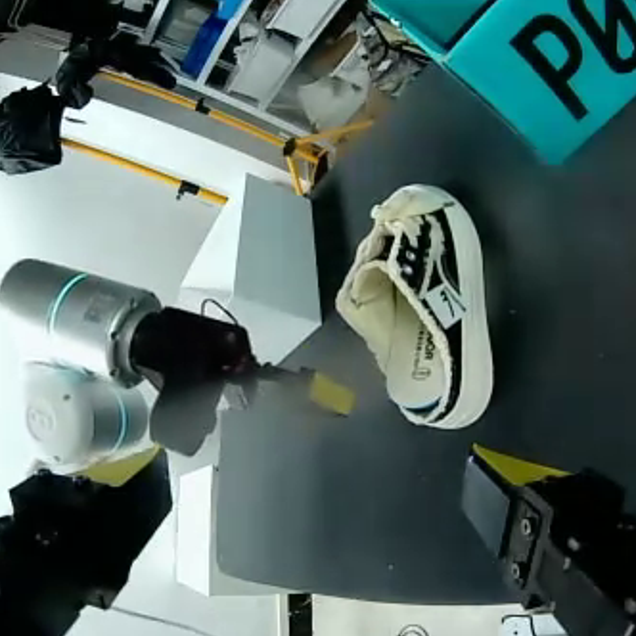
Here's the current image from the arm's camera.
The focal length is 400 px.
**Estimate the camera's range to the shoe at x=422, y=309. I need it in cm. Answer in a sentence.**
The depth is 30.4 cm.

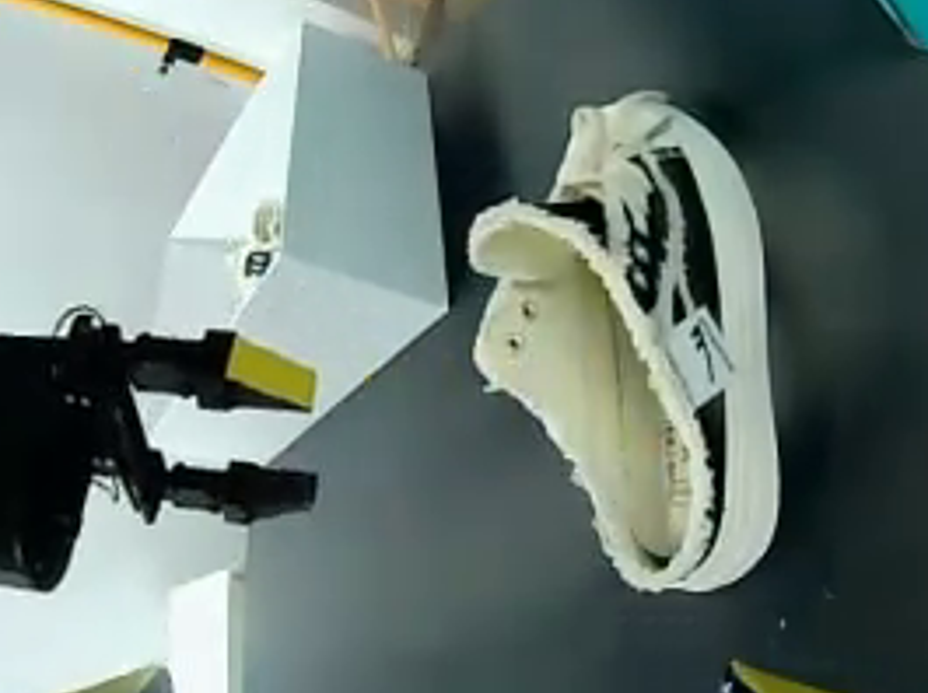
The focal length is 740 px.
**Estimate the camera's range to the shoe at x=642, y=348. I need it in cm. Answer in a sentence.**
The depth is 28.3 cm.

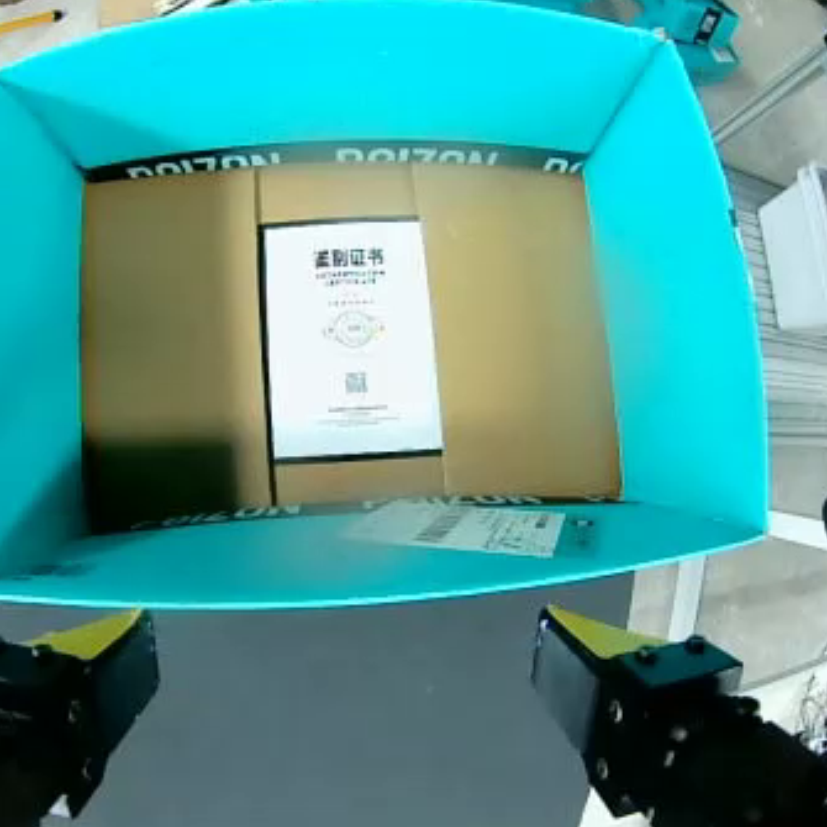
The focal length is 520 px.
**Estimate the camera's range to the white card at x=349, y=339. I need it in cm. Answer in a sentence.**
The depth is 34.8 cm.

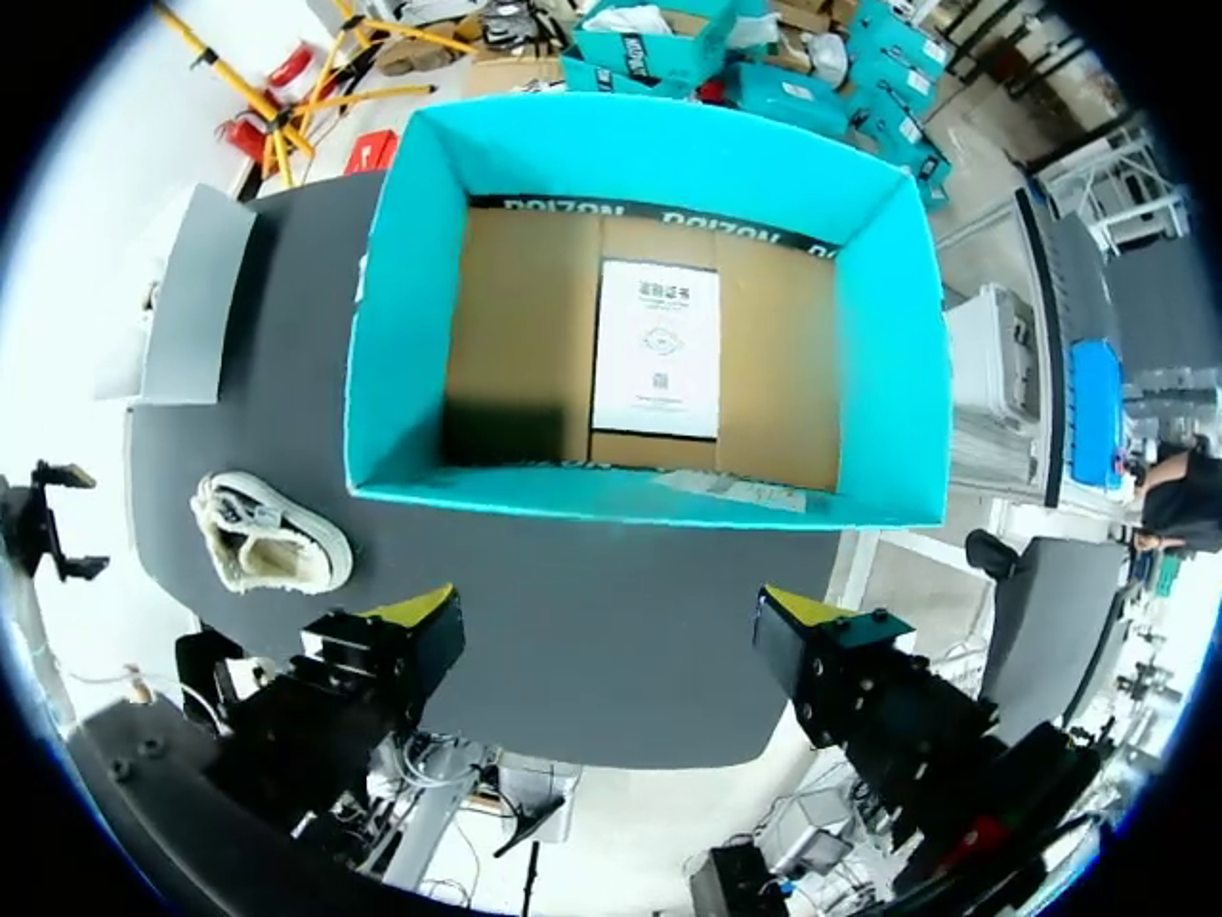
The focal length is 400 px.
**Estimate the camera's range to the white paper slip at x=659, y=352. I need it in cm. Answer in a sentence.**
The depth is 35.7 cm.

